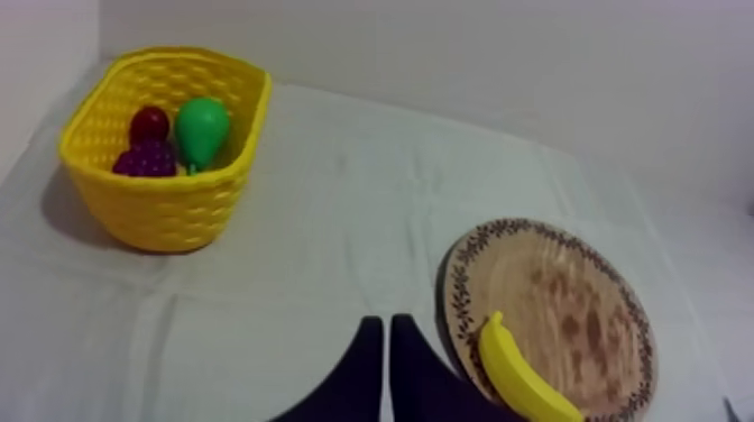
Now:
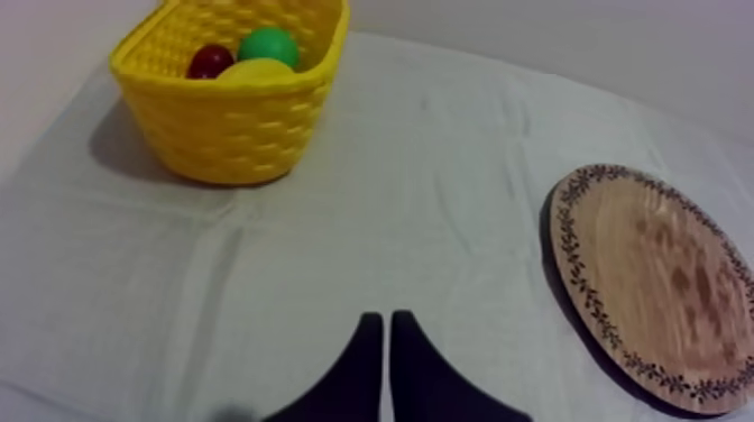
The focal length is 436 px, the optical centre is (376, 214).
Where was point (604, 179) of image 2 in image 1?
[503, 233]
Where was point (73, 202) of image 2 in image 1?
[31, 264]
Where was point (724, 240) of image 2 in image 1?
[621, 285]
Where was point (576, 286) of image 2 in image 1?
[462, 340]
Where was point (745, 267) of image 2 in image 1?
[640, 310]
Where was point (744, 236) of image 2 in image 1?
[644, 277]
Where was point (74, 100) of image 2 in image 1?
[23, 155]
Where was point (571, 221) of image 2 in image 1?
[465, 279]
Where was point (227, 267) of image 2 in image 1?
[167, 329]
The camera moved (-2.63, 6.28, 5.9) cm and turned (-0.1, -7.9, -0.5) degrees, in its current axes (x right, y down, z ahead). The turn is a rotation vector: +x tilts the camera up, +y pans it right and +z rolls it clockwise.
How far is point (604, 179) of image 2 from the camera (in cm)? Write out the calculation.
In image 1: (503, 233)
Lens distortion: too large to triangulate
Depth ≈ 43.2 cm
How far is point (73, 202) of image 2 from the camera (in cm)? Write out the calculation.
In image 1: (31, 264)
Lens distortion: too large to triangulate
Depth ≈ 34.6 cm
